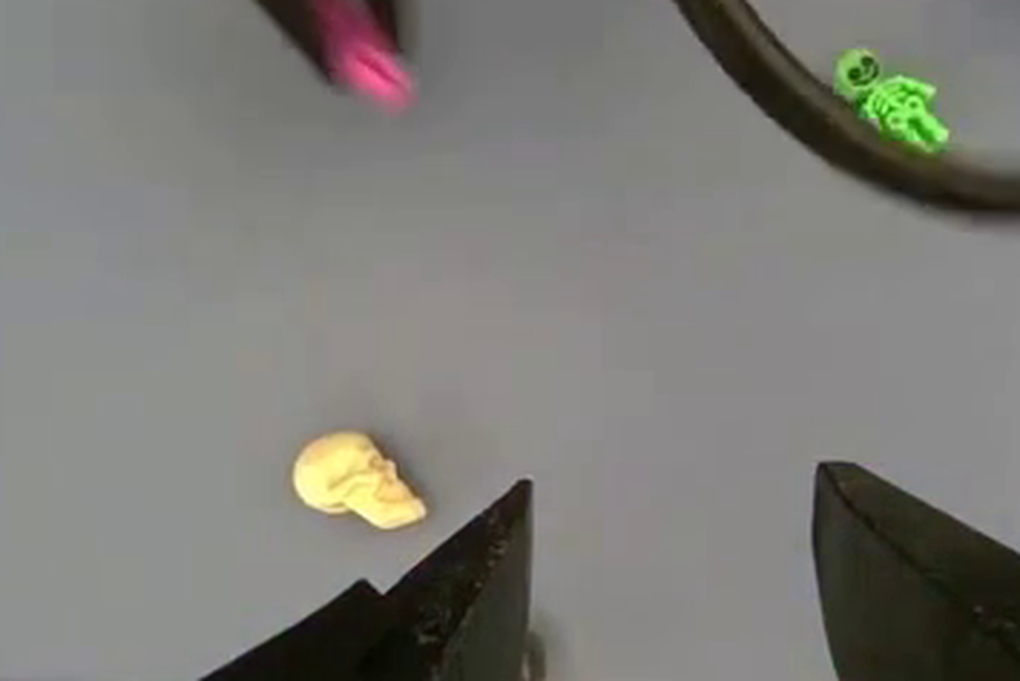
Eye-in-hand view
Input: If someone pokes the left side of the green skeleton from the camera's perspective, does it slide farther or closer with respect to the cream skull?
Options: farther | closer
Output: farther
Input: If a text caption were centered exactly between the green skeleton and the cream skull, on which side of the caption would the cream skull be: left or right?
Options: right | left
Output: left
